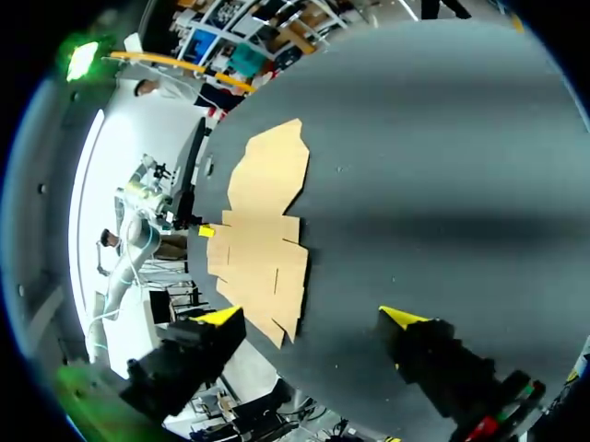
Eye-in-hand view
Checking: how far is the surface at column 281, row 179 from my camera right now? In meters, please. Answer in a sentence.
The camera is 0.32m from the surface at column 281, row 179.
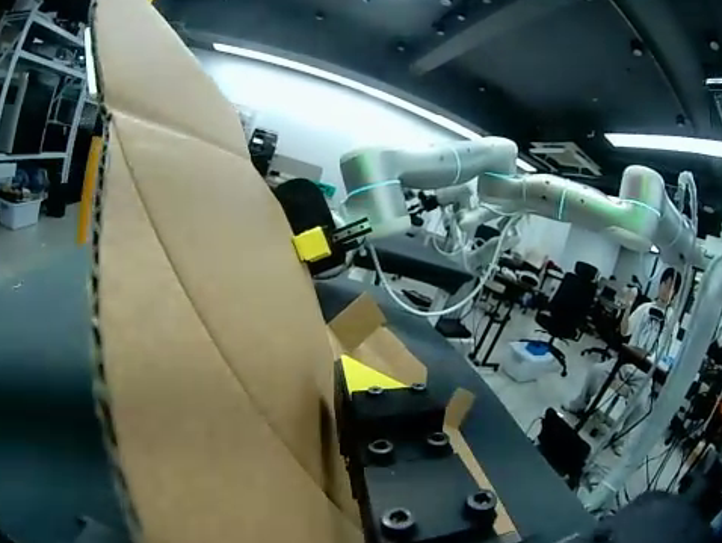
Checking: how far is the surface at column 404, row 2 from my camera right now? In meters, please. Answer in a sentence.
The camera is 2.64m from the surface at column 404, row 2.
